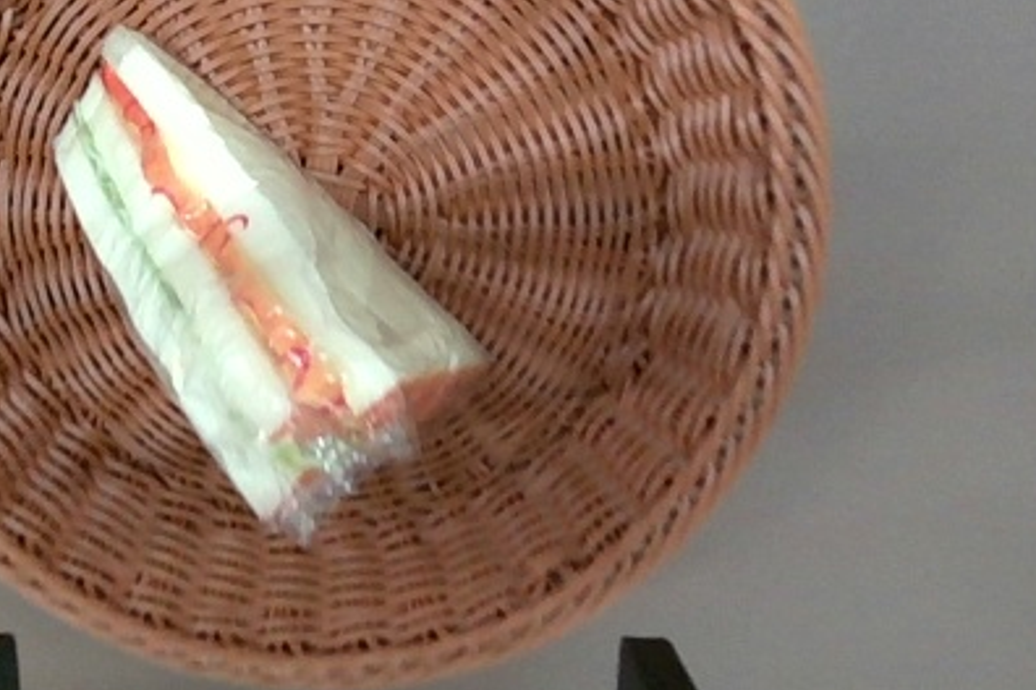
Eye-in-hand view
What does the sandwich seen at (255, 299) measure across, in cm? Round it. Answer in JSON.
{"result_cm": 6}

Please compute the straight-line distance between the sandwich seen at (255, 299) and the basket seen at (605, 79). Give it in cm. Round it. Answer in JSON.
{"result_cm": 14}

